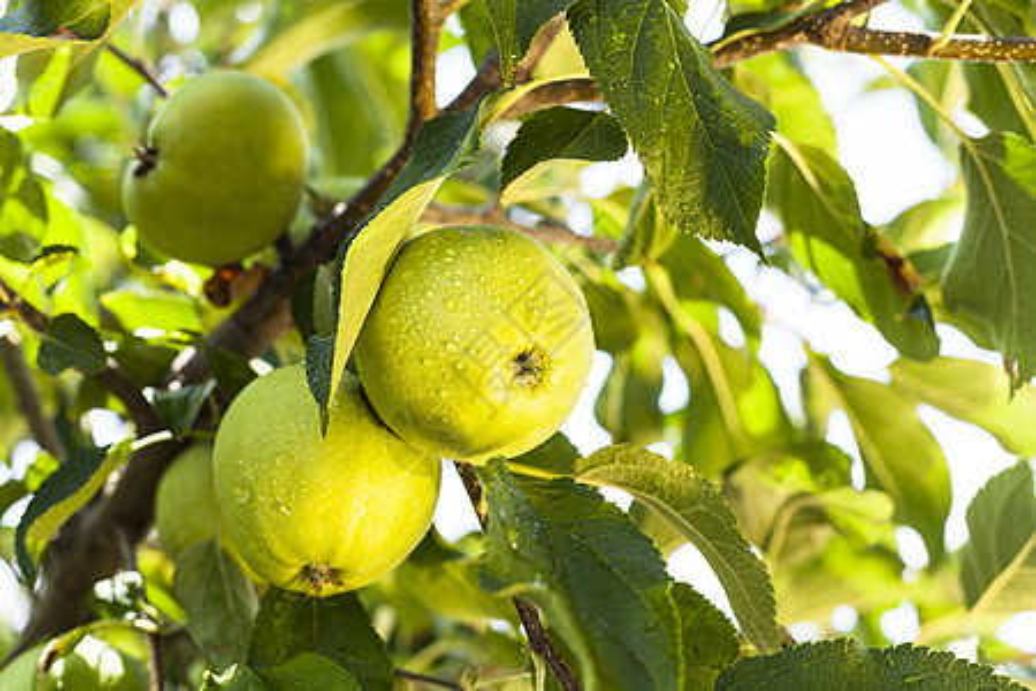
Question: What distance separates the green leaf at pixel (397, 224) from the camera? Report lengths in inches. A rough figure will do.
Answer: 18 inches

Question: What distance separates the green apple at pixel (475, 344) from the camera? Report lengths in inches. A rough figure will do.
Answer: 18 inches

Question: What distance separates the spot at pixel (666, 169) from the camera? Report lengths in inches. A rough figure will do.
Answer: 18 inches

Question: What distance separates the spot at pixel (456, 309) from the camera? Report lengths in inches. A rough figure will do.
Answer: 18 inches

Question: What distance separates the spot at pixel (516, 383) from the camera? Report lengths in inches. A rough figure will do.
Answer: 18 inches

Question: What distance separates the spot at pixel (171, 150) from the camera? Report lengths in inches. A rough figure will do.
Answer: 26 inches

